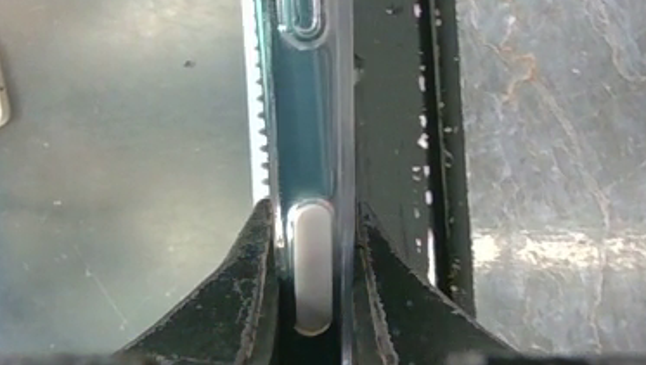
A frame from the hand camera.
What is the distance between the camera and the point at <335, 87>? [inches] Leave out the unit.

3.6

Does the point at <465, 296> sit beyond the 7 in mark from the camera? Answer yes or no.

Yes

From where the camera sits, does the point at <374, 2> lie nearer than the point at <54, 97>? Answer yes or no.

Yes

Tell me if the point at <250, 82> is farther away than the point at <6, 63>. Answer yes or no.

No

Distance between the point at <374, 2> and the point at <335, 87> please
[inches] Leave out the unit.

14.1

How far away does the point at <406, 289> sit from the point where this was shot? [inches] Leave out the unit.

3.9

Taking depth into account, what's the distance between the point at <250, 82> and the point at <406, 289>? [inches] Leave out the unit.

15.9

